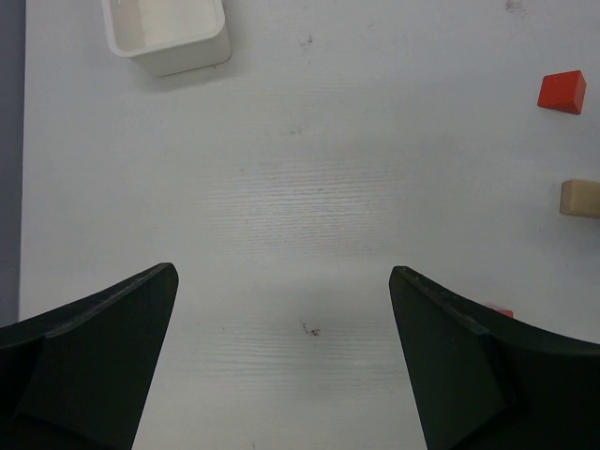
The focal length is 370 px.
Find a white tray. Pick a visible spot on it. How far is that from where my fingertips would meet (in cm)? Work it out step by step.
Where the fingertips would meet: at (283, 272), depth ≈ 14.9 cm
White tray: at (153, 22), depth ≈ 36.2 cm
Ahead = object depth - fingertip depth = 36.2 - 14.9 = 21.3 cm
Right of the fingertips ≈ -13.8 cm
Down from the fingertips ≈ -22.5 cm
Distance = sqrt(ahead^2 + right^2 + down^2) = sqrt(21.3^2 + (-13.8)^2 + (-22.5)^2) = 33.9 cm
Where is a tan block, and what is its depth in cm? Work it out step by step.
Pixel: (579, 196)
Edges: (579, 215), (582, 180)
Size in the image = sqrt((582 - 579)^2 + (215 - 180)^2) = 35 px
True size ≈ 3.1 cm
Distance from the camera = focal length * true size / size in the image = 370 * 3.1 / 35 = 32.8 cm
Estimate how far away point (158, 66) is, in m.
0.33
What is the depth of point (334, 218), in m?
0.34
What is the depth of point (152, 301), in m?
0.13
